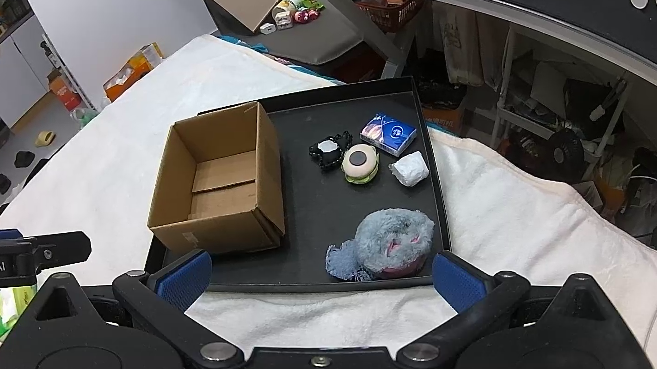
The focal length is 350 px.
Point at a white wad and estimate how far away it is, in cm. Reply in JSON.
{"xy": [410, 168], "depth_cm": 44.9}
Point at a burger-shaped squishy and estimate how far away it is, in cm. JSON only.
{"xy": [360, 164], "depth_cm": 47.6}
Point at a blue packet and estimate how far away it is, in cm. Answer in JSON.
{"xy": [388, 134], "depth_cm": 50.4}
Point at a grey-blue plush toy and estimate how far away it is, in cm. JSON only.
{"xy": [393, 241], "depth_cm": 36.1}
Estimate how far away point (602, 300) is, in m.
0.061
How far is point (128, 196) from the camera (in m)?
0.585
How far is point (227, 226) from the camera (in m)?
0.392
